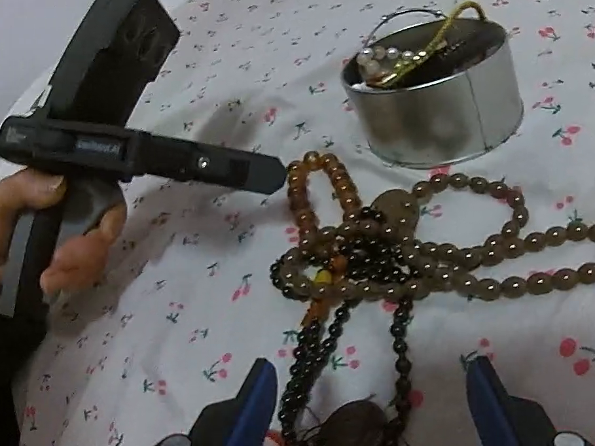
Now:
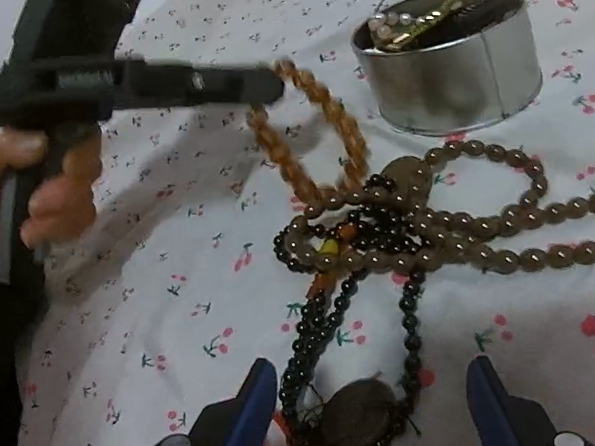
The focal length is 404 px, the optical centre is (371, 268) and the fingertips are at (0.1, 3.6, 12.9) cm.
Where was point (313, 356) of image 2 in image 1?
[310, 380]
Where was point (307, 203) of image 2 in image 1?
[301, 235]
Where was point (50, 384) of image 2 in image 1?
[48, 408]
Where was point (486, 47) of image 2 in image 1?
[469, 84]
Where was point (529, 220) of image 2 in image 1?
[511, 249]
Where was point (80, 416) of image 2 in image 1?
[81, 439]
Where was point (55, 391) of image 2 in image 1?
[55, 414]
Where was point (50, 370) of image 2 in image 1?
[48, 394]
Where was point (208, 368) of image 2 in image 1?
[208, 392]
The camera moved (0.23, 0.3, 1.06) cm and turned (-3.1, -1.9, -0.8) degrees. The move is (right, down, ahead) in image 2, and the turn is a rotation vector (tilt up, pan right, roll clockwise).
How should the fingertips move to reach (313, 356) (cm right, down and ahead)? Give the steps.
In image 1: (310, 380)
Lens distortion: too large to triangulate
Estimated depth: about 15.7 cm
Right of the camera = (x - centre x) * depth / focal length = (313 - 371) * 15.7 / 404 = -2.3 cm
Down from the camera = (y - centre y) * depth / focal length = (356 - 268) * 15.7 / 404 = 3.4 cm
From the fingertips = (right, down, depth) - fingertips = (-2.3, 3.4, 15.7) - (0.1, 3.6, 12.9) = (-2.4, -0.2, 2.8) cm
If I closed now, would that point be between the fingertips? no
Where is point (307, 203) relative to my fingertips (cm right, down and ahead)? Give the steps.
In image 1: (301, 235)
Lens distortion: small
Without the rotation = (301, 235) rotated by (3.1, 1.9, 0.8) degrees = (315, 212)
Parallax in y = 212 - 203 = 9 px, too small to triangulate
Estimated depth: about 18.9 cm
Right of the camera = (x - centre x) * depth / focal length = (307 - 371) * 18.9 / 404 = -3.0 cm
Down from the camera = (y - centre y) * depth / focal length = (203 - 268) * 18.9 / 404 = -3.0 cm
From the fingertips = (right, down, depth) - fingertips = (-3.0, -3.0, 18.9) - (0.1, 3.6, 12.9) = (-3.1, -6.6, 6.0) cm
If I closed now, would that point be between the fingertips? no
